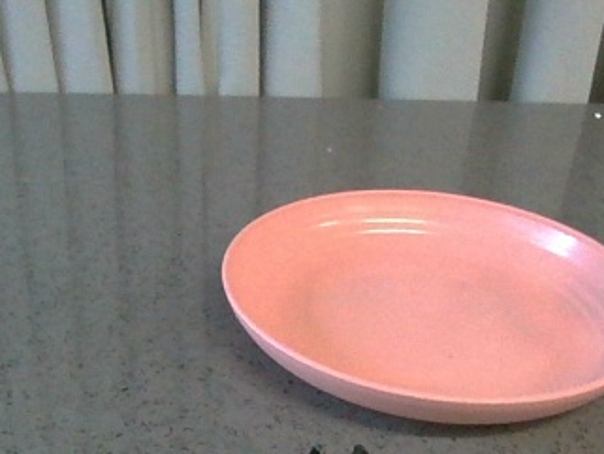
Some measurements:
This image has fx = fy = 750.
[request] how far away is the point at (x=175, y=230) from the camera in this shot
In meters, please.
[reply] 0.450
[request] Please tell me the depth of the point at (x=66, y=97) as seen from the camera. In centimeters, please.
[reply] 70.1
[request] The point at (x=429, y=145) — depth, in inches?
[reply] 24.6
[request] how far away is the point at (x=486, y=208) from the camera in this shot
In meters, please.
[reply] 0.424
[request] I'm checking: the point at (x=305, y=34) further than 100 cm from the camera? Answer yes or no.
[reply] no
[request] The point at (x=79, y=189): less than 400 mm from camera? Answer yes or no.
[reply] no
